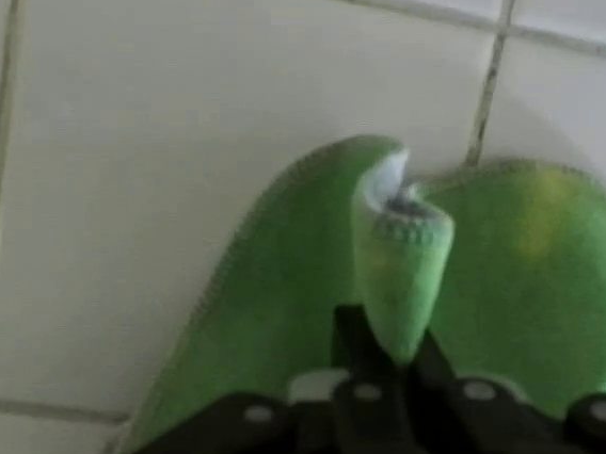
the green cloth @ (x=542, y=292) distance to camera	7.4 inches
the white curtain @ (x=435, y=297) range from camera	white curtain not found
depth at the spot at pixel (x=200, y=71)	7.2 inches
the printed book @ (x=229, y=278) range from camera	not in frame
